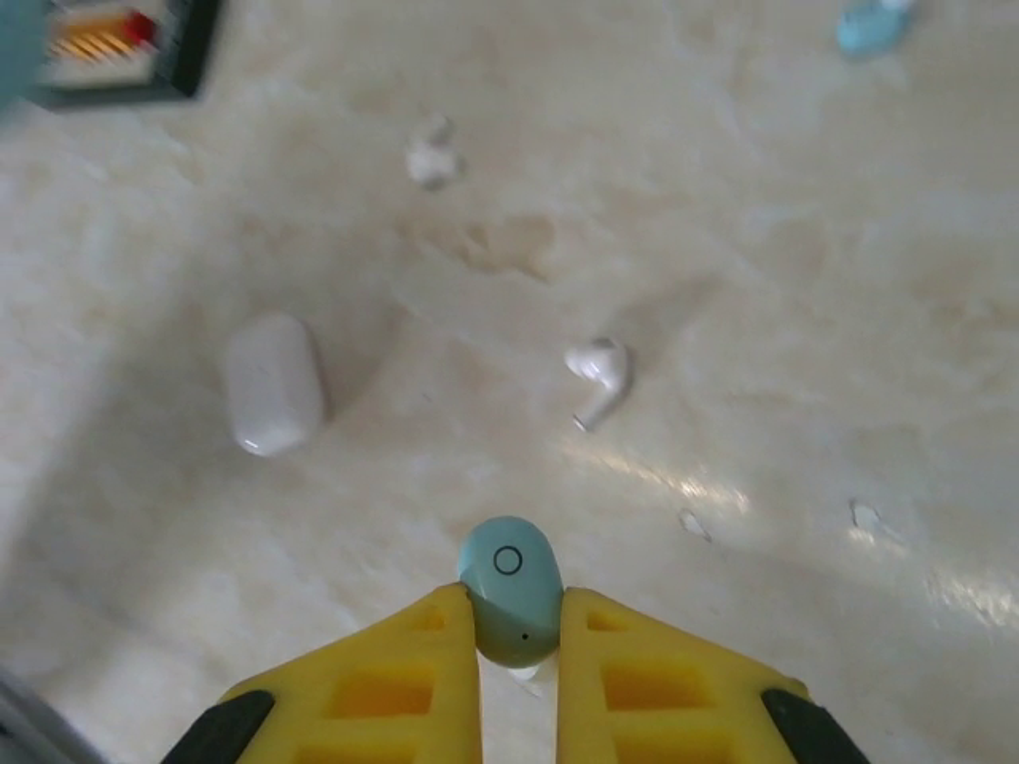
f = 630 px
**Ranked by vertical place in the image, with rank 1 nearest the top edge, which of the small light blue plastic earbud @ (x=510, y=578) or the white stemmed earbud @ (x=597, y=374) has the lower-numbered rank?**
the white stemmed earbud

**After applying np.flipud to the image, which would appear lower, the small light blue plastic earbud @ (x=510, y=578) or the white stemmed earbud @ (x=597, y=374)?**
the white stemmed earbud

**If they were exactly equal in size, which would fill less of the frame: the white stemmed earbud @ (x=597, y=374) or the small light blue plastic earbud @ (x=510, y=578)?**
the white stemmed earbud

